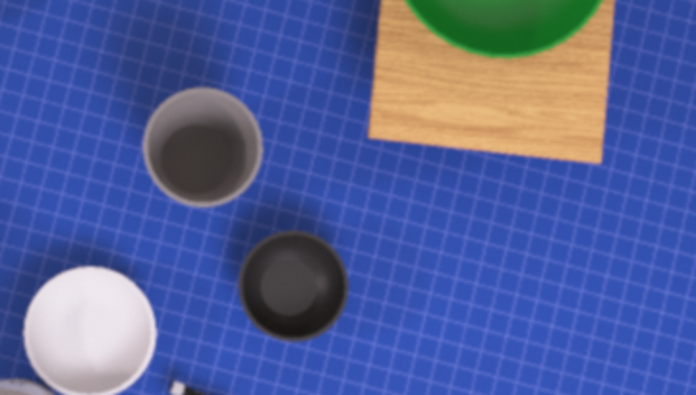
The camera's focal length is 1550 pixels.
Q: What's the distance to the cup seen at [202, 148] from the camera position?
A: Roughly 1161 millimetres from the viewpoint.
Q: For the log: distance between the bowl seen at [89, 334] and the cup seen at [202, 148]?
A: roughly 162 millimetres
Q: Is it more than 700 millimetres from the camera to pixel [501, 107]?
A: Yes.
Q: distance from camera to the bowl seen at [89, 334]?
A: The depth is 1137 millimetres.
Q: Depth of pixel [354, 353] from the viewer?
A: 1172 millimetres.
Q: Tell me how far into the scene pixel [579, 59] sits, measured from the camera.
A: That's 1147 millimetres.
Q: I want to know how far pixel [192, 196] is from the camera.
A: That's 1128 millimetres.
